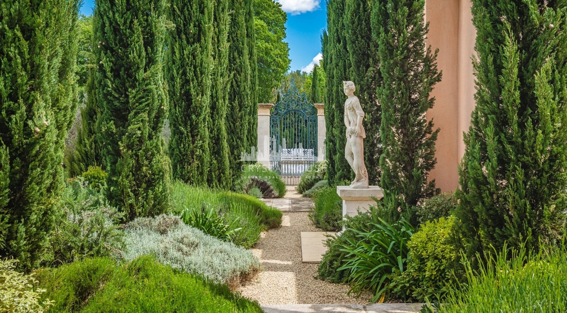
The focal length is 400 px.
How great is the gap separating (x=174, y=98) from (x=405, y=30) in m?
5.39

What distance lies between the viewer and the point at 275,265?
6059 millimetres

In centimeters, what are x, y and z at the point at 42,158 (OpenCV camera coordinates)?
(-211, 2, 350)

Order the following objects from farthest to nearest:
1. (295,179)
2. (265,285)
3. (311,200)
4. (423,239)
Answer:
(295,179) > (311,200) > (265,285) > (423,239)

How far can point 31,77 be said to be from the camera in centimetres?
344

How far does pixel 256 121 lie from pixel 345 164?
7.43m

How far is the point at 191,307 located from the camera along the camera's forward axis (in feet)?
10.5

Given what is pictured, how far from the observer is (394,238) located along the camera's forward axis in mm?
4684

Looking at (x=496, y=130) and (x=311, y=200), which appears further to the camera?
(x=311, y=200)

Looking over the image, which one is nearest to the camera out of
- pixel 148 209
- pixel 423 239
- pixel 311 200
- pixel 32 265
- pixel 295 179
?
pixel 32 265

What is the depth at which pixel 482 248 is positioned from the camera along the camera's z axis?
3586mm

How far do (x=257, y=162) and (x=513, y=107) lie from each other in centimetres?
1280

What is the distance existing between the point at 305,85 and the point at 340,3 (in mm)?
30017

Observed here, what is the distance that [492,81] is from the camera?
3588 mm

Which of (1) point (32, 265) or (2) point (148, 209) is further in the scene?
(2) point (148, 209)

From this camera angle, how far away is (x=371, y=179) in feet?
26.6

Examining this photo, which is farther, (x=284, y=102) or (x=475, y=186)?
(x=284, y=102)

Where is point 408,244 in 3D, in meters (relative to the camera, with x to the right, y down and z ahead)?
(1.33, 0.94, 4.27)

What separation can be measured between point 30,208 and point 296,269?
11.7 feet

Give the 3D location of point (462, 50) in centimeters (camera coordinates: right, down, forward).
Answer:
(281, -167, 628)

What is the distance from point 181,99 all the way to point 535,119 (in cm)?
718

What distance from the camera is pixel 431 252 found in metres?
4.03

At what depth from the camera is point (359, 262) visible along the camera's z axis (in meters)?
4.61
